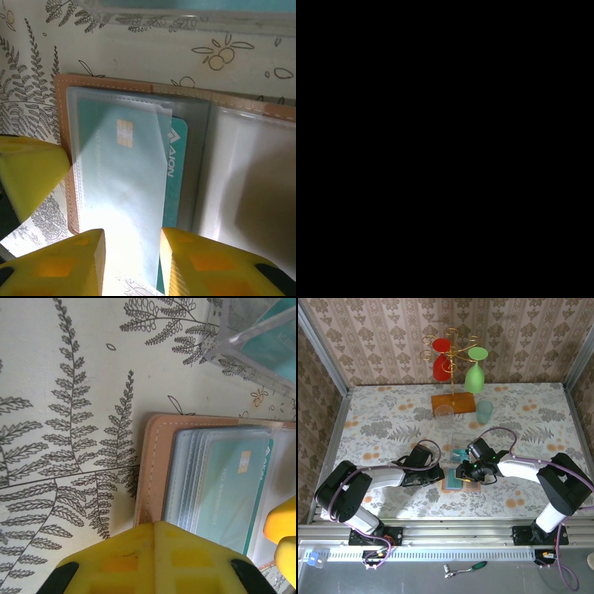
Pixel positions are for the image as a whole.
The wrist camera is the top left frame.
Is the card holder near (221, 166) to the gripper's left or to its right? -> Right, as far as I can tell.
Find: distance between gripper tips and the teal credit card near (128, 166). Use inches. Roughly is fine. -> Close to 1 inch.
